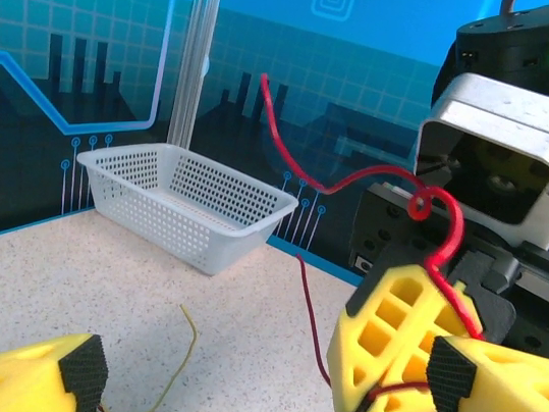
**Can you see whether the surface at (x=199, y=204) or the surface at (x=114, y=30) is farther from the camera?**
surface at (x=199, y=204)

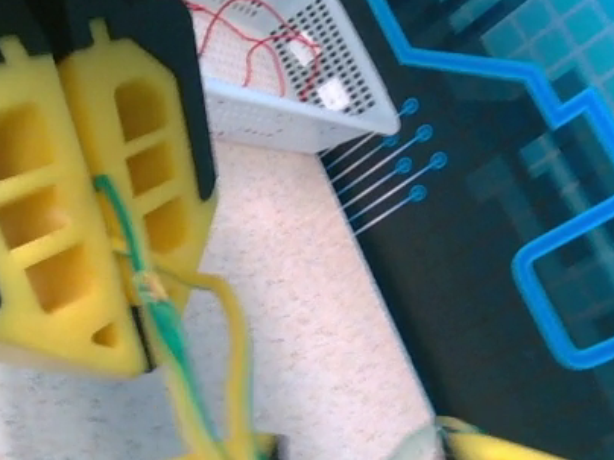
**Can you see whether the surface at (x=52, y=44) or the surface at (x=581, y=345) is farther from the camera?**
surface at (x=581, y=345)

